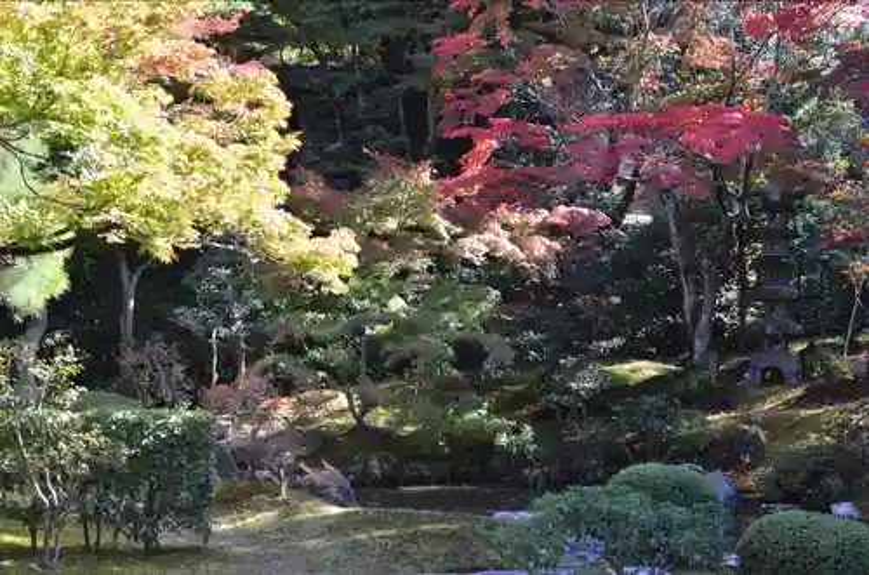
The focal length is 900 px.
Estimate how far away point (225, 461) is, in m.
9.234
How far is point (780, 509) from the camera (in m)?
8.898
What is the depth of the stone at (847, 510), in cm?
812.5
